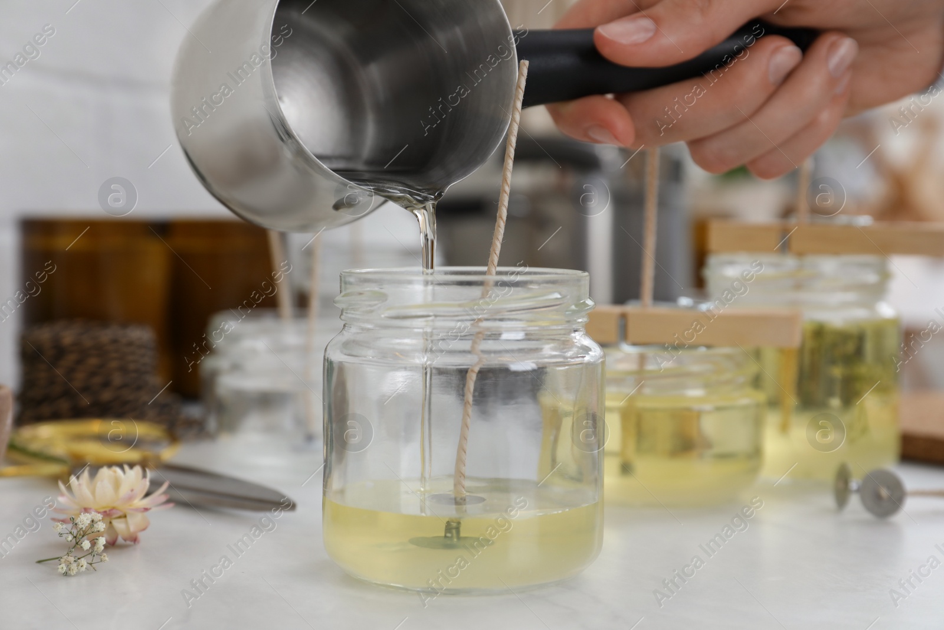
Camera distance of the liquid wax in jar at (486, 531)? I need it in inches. approx. 13.4 inches
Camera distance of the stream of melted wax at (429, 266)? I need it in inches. approx. 14.8 inches
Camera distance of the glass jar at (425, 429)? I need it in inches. approx. 14.1 inches
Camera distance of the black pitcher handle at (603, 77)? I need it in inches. approx. 16.7 inches
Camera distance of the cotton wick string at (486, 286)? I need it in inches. approx. 13.9 inches
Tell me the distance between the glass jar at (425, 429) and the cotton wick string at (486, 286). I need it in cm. approx. 4.0 centimeters
